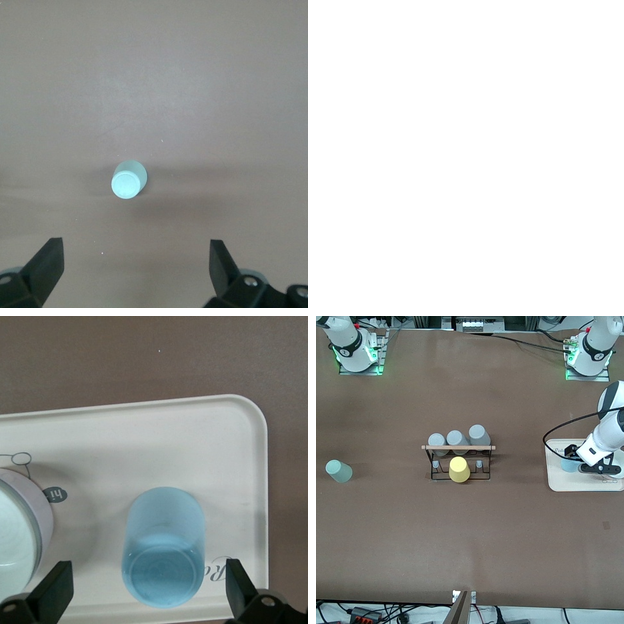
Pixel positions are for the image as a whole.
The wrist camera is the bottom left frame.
<question>Estimate how far the blue cup near (165,547) sits to the left or right of the gripper tips. Use millimetres.</question>
<answer>9 millimetres to the right</answer>
<question>how far forward along the gripper's pointing direction is the tray near (151,430) relative to the finger tips
Use millimetres.</question>
<answer>76 millimetres</answer>
<question>Given the wrist camera frame, should the end effector be moved up or down to point directly at the blue cup near (165,547)?</question>
<answer>up</answer>
